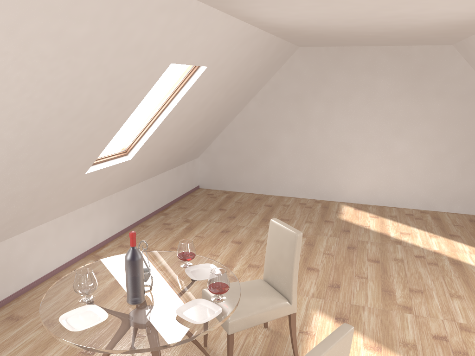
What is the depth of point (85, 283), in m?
2.360
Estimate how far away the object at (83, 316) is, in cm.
223.3
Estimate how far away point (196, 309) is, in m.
2.300
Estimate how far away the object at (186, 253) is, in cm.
289.3
